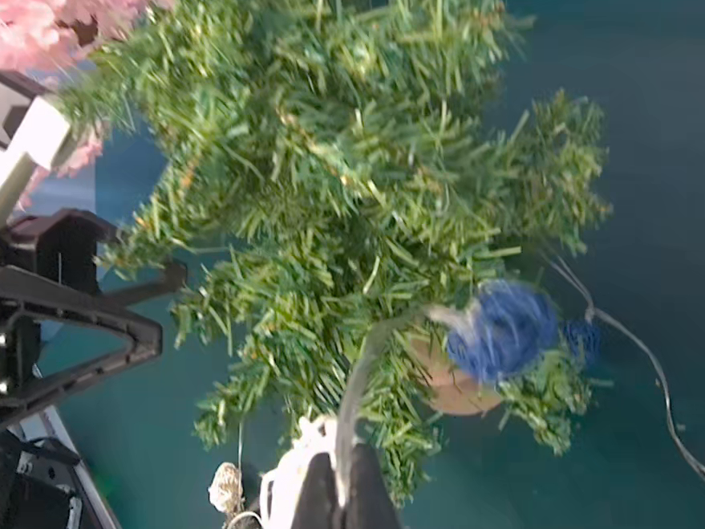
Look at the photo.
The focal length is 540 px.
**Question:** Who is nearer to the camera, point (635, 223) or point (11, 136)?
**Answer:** Point (11, 136), I think.

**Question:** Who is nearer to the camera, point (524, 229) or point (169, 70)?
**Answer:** Point (169, 70), I think.

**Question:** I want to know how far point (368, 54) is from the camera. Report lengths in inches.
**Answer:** Approximately 8.4 inches.

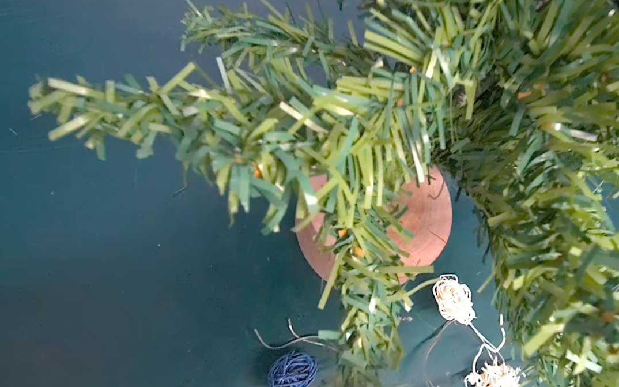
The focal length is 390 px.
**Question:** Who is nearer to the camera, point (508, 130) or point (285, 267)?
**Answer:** Point (508, 130), I think.

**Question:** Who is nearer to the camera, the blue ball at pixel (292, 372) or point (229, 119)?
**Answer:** Point (229, 119), I think.

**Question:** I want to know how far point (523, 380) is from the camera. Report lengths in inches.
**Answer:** Approximately 10.5 inches.

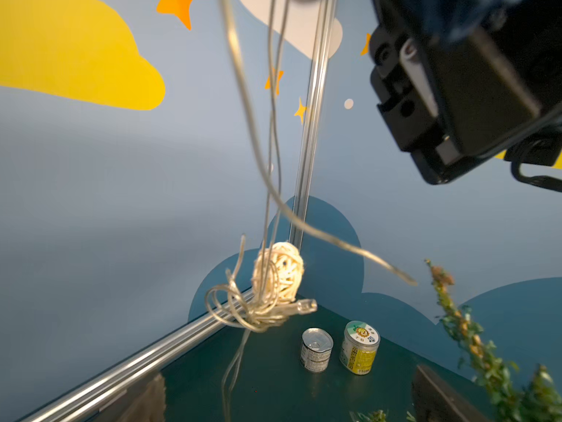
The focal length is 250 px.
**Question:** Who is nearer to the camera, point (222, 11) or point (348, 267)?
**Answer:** Point (222, 11), I think.

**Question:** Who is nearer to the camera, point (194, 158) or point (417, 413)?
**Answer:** Point (417, 413), I think.

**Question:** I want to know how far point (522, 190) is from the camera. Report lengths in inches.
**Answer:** Approximately 20.1 inches.

